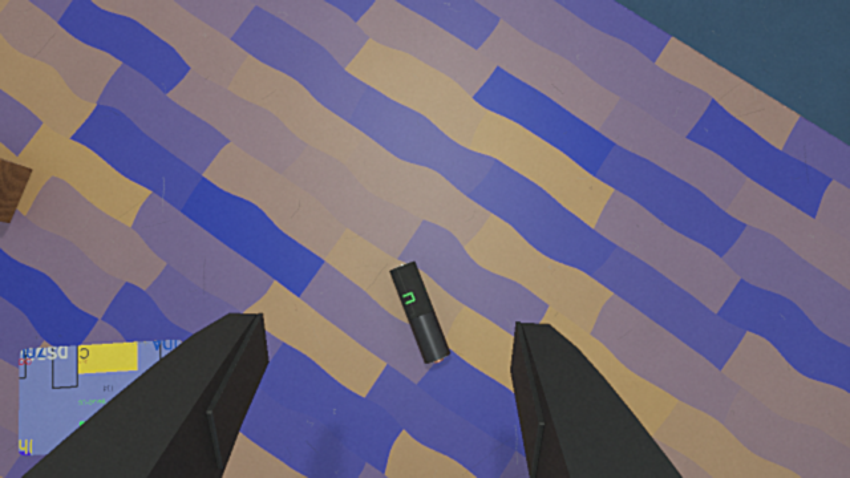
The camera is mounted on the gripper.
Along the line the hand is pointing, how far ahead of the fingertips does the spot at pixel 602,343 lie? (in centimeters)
approximately 10.6 cm
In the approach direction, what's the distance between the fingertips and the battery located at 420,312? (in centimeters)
approximately 10.2 cm
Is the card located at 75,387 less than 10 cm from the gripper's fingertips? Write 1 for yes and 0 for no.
0
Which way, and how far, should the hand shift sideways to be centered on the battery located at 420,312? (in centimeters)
right by 0.5 cm
